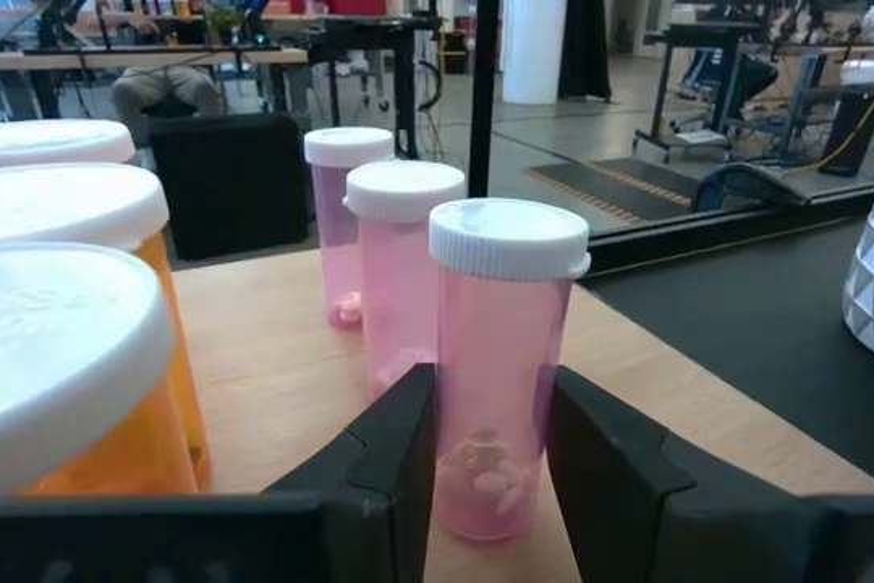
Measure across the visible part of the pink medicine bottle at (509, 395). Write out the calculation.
Actual size ≈ 6.8 cm
Edge pixels: (509, 200), (509, 536)
Size in pixels = 536 - 200 = 336 px
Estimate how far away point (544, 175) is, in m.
3.47
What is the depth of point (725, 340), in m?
0.26
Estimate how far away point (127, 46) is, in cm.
248.4
